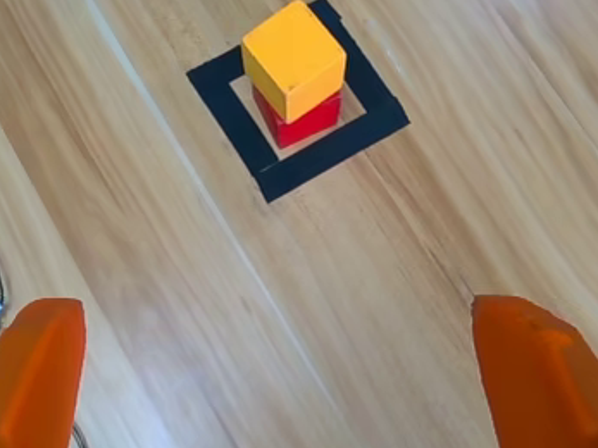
From what you can see, is the yellow cube seen at <293, 61> narrow enough to fit between fingers opened to 7.5 centimeters?
Yes.
For the yellow cube seen at <293, 61> to reach the location of the red cube seen at <324, 114>, what distances along the camera's left/right, up/down and forward/back are needed? Use centimetres.
Right by 2.2 centimeters / down by 1.4 centimeters / forward by 5.5 centimeters.
